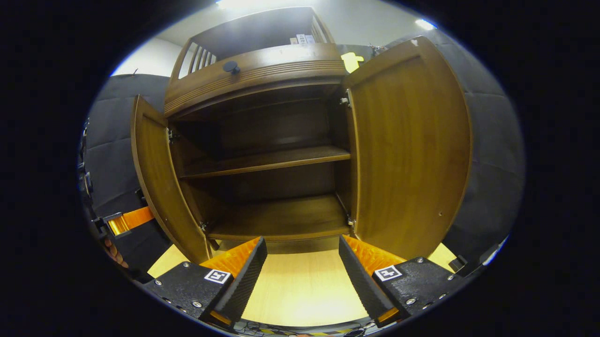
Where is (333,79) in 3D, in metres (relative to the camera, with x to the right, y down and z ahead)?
(0.080, -0.259, 0.296)

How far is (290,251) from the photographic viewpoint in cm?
46.9

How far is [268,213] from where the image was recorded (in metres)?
0.60

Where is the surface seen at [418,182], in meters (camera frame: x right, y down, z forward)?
(0.154, 0.016, 0.152)

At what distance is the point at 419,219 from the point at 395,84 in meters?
0.22

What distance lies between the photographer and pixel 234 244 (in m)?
0.51

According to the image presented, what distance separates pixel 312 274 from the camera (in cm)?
35.6

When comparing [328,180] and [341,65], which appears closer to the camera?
[341,65]

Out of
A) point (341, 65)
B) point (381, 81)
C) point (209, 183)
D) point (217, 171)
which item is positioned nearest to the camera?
point (381, 81)

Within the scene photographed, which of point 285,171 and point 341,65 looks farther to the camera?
point 285,171

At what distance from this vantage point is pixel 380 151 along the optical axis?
0.790ft

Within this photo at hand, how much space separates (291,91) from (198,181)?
0.48m

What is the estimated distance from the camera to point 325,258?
1.355 feet

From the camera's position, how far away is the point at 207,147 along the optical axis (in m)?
0.53

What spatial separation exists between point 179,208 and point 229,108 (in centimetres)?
42.1

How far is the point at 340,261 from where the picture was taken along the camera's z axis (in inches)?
15.28

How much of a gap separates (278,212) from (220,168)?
1.034 feet
